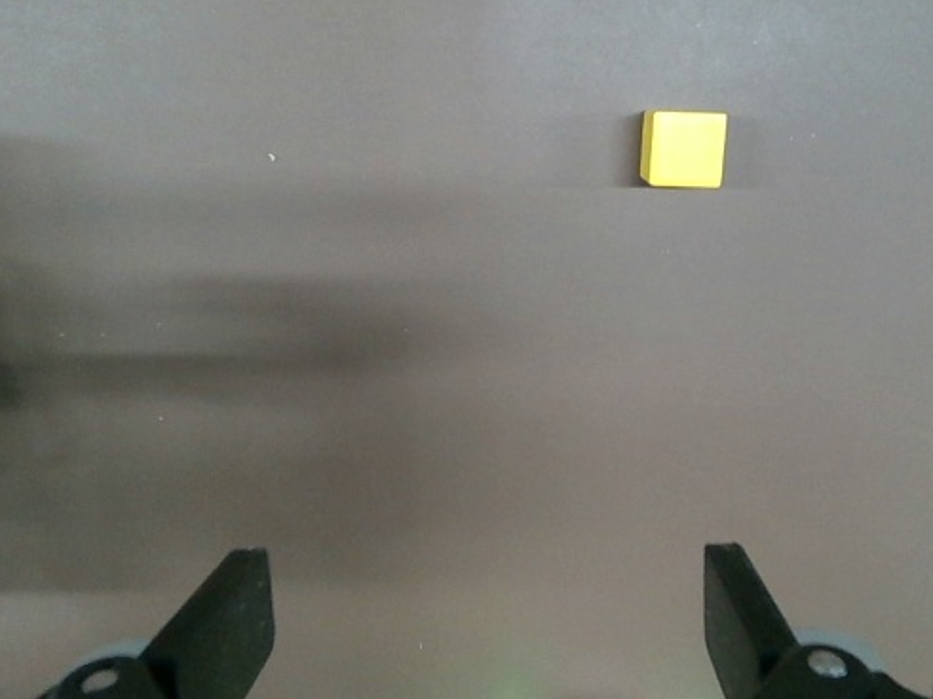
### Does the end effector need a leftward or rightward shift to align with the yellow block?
Right, as far as I can tell.

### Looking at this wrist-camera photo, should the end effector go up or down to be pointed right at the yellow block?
Up, in its own frame.

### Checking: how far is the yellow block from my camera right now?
About 50.0 cm.

